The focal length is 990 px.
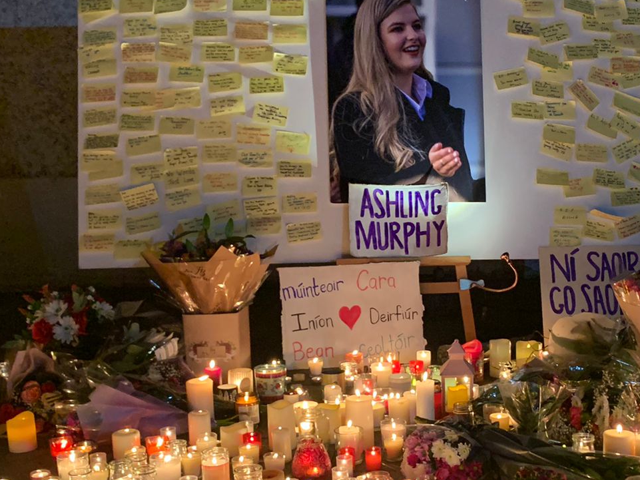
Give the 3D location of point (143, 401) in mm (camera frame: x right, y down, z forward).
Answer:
(-701, 647, 4008)

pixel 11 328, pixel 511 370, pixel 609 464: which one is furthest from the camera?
pixel 11 328

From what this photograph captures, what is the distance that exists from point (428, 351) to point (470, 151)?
1117mm

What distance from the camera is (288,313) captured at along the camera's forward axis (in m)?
4.82

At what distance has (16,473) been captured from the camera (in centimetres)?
375

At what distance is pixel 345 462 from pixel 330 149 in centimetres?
212

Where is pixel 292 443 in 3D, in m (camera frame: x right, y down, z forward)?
(-0.10, 0.78, 3.76)

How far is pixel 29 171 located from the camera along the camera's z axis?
7151mm

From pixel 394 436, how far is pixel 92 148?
2.35 metres

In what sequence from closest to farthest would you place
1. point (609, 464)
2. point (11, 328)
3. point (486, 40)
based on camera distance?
1. point (609, 464)
2. point (486, 40)
3. point (11, 328)

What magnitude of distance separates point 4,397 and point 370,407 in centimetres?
157

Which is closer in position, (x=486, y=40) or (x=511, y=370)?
(x=511, y=370)

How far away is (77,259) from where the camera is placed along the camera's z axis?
696 centimetres

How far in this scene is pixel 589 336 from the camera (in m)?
4.25

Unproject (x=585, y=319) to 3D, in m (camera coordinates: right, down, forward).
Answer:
(1.20, 0.36, 4.40)

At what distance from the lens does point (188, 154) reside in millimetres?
5117

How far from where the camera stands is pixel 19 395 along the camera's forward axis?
13.8 feet

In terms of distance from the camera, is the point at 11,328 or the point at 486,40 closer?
the point at 486,40

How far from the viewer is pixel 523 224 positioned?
201 inches

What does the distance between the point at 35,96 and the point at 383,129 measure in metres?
3.04

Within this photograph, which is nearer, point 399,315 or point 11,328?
point 399,315

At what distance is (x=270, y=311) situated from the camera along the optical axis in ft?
21.5

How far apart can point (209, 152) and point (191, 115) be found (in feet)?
0.68
